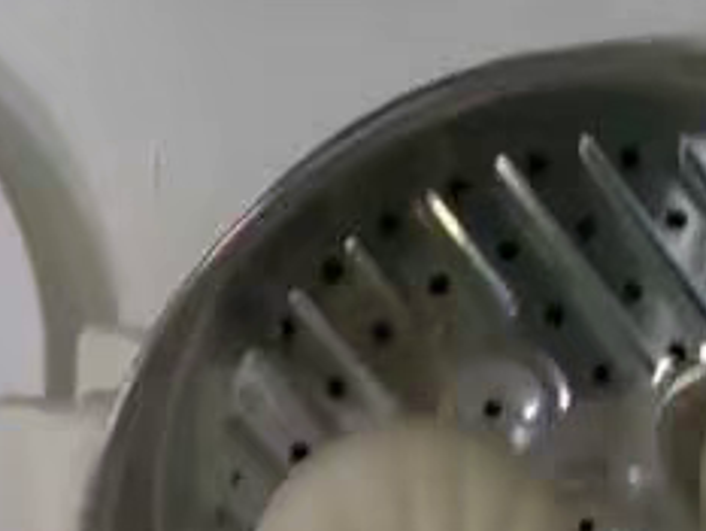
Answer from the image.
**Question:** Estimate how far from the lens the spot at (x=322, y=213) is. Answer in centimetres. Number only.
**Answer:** 30.5

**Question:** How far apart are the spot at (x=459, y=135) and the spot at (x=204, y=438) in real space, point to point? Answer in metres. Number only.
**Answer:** 0.123

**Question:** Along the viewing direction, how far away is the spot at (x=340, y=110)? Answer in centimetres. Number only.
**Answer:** 44.5

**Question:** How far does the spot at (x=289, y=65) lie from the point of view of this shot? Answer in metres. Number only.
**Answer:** 0.442

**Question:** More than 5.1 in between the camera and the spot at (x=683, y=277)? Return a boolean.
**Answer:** true

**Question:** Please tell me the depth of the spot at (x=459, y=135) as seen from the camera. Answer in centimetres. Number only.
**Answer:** 30.0

